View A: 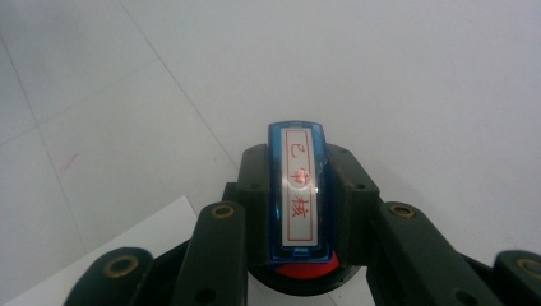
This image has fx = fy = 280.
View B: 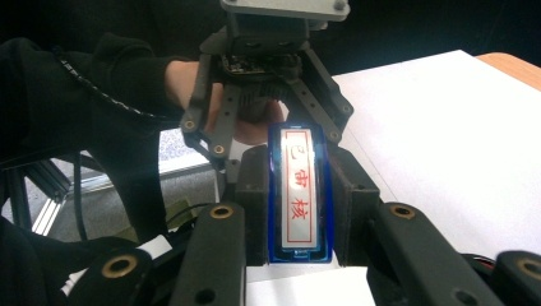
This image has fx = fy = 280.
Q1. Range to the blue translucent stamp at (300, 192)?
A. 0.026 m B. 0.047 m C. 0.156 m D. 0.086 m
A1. D.

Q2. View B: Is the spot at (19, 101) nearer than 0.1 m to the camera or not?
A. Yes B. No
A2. B.

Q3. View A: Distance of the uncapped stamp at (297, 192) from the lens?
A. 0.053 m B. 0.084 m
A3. B.

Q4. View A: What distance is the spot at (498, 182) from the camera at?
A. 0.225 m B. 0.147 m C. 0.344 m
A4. B.

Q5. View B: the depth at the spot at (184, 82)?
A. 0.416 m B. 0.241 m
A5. B.

